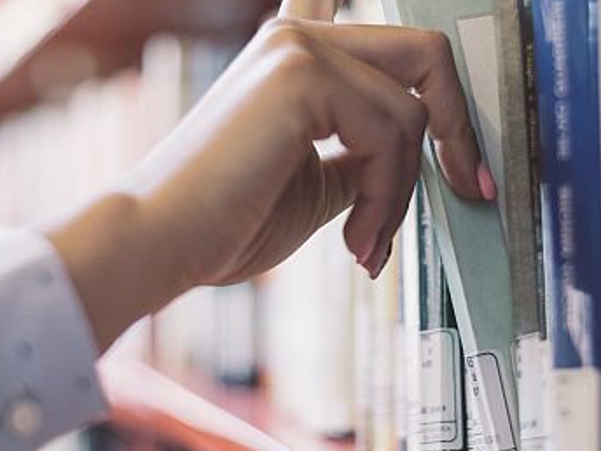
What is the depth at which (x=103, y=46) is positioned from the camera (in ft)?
5.61

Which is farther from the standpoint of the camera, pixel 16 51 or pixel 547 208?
pixel 16 51

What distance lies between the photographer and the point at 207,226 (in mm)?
635

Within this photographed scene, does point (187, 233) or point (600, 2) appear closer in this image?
point (600, 2)

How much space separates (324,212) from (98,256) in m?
0.15

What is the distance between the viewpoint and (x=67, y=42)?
1699mm

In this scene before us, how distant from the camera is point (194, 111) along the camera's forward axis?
2.21 feet

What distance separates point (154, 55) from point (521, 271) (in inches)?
35.0

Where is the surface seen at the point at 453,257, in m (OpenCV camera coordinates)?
(0.08, 0.02, 0.66)

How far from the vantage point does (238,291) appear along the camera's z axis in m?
1.25

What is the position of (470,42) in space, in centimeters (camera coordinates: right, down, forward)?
(9, -9, 66)

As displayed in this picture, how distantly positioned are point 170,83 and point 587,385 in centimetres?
91

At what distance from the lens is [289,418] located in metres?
1.06

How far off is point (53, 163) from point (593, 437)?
1.51 meters

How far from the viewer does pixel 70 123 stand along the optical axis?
1.86m

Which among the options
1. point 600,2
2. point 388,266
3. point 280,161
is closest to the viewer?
point 600,2

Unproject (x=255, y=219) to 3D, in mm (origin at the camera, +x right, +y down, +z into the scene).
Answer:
(-22, -3, 646)

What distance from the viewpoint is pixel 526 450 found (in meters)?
0.62

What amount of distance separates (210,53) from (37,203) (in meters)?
0.82

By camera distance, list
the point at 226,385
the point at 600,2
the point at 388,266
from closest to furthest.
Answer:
the point at 600,2 → the point at 388,266 → the point at 226,385

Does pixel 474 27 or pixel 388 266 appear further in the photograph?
pixel 388 266

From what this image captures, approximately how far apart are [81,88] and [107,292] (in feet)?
4.56

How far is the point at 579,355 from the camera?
1.73 feet
